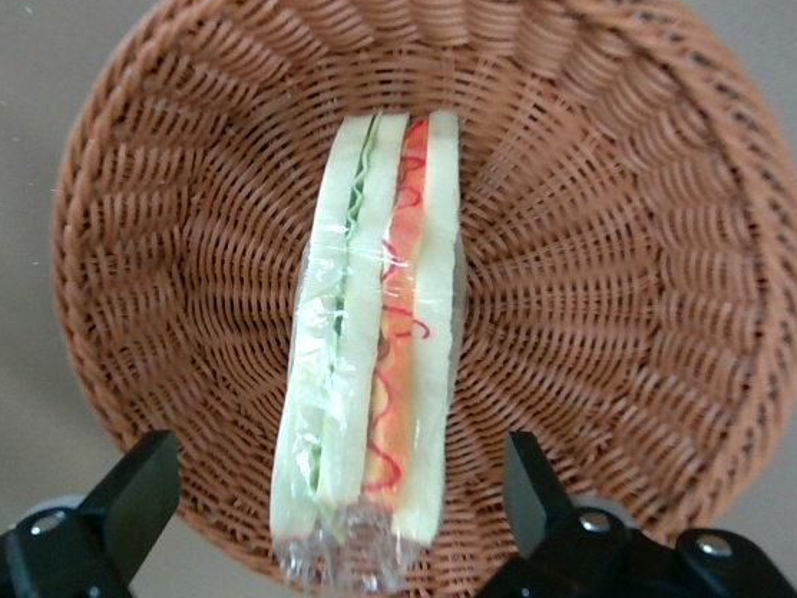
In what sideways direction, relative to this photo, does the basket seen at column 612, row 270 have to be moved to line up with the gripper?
Left
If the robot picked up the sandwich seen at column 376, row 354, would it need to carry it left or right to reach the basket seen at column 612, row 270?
Right
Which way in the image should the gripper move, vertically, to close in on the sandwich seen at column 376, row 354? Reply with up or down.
Up
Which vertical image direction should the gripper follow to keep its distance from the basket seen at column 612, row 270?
Down
